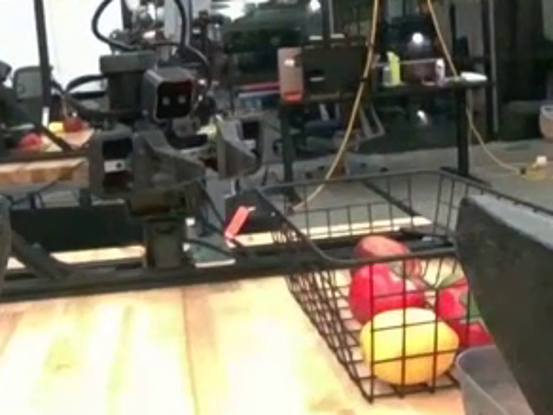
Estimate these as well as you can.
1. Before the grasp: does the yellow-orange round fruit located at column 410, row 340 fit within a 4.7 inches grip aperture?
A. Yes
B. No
A
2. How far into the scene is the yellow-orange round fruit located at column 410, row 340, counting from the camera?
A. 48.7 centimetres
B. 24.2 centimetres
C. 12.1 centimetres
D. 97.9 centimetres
A
